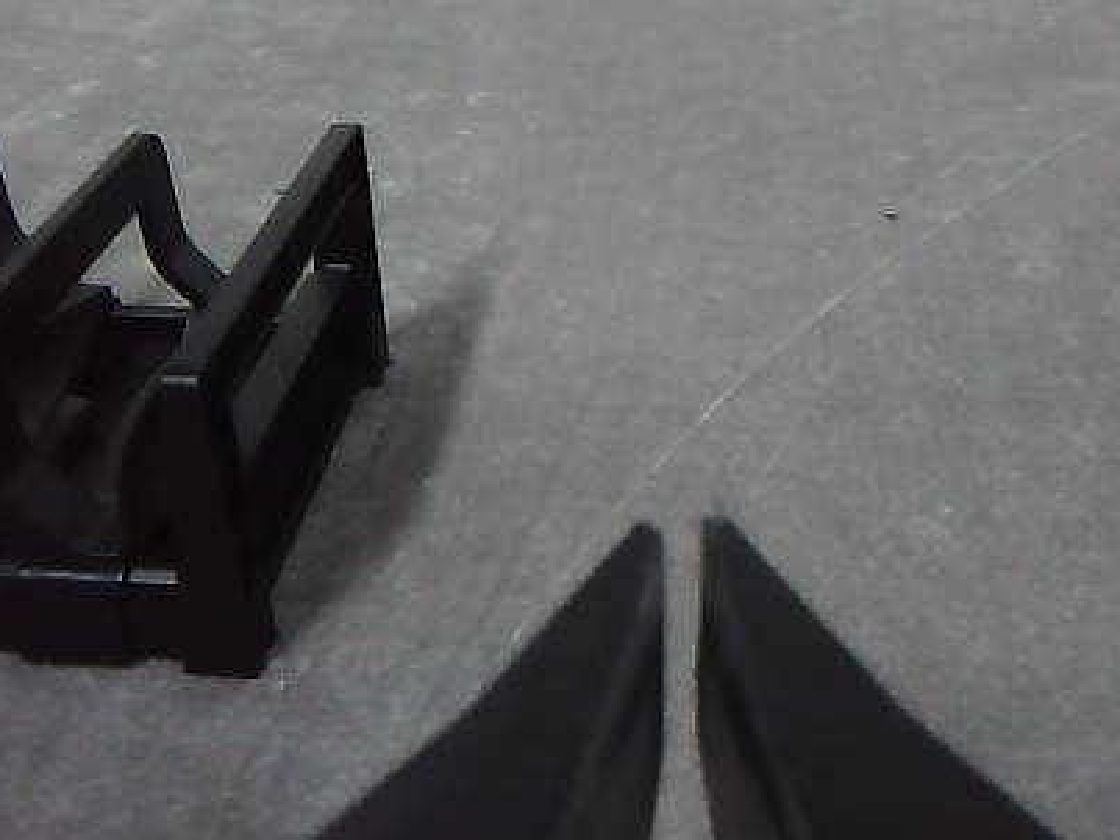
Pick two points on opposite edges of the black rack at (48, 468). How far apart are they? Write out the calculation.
True size ≈ 10.7 cm
Edge pixels: (77, 187), (77, 660)
Size in the image = 660 - 187 = 473 px
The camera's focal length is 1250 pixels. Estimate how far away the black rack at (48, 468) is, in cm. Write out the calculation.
Depth = focal length × true size / size in the image = 1250 × 10.7 / 473 = 28.3 cm
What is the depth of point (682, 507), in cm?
32.4
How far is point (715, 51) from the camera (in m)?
0.61
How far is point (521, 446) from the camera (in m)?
0.34
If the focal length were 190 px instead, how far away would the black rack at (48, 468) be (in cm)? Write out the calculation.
Depth = focal length × true size / size in the image = 190 × 10.7 / 473 = 4.3 cm
